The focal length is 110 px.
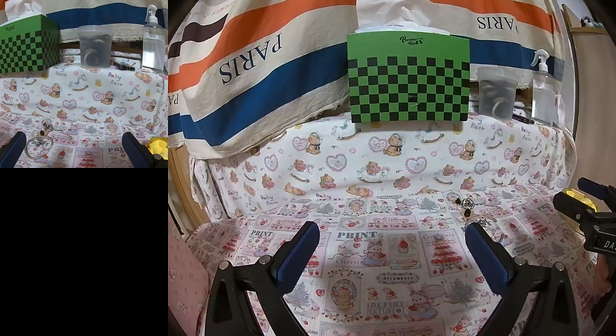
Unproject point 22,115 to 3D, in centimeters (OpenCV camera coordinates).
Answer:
(-18.7, 9.1, 29.7)

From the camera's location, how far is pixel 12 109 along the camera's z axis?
1.007 feet

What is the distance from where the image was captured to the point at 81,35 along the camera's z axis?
10.33 inches

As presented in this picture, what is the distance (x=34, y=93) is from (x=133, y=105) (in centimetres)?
25.9

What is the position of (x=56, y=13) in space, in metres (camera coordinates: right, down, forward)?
(-0.081, -0.228, 0.299)

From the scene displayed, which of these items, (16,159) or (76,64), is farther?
(76,64)

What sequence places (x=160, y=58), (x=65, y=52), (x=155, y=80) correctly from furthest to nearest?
(x=65, y=52)
(x=160, y=58)
(x=155, y=80)

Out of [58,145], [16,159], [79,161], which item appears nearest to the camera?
[16,159]

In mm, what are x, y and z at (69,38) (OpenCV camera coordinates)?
(-42, -144, 334)

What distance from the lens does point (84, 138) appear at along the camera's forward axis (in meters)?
0.23

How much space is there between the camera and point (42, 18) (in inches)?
8.21

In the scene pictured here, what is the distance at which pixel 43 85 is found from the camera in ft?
0.89

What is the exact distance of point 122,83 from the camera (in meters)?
0.25

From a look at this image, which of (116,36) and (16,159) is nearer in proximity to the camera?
(16,159)

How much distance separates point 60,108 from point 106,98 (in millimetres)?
121

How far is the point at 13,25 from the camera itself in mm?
207

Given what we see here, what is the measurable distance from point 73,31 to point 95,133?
0.29 meters

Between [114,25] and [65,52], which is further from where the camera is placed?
[65,52]

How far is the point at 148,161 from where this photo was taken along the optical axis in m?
0.05

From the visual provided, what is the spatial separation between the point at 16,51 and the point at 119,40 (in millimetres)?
276

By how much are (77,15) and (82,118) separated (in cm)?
30.6

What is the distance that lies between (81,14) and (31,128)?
0.36 metres

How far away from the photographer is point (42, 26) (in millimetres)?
210
